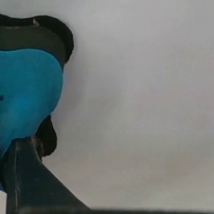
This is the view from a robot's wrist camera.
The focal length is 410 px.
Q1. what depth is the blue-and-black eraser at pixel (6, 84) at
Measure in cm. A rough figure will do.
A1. 11

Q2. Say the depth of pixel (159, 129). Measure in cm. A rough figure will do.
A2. 17

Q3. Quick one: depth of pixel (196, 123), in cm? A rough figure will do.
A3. 17

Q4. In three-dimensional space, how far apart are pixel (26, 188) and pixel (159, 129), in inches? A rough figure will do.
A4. 4

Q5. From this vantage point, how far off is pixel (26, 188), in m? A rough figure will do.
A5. 0.09

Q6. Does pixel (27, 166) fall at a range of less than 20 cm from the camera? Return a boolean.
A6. True

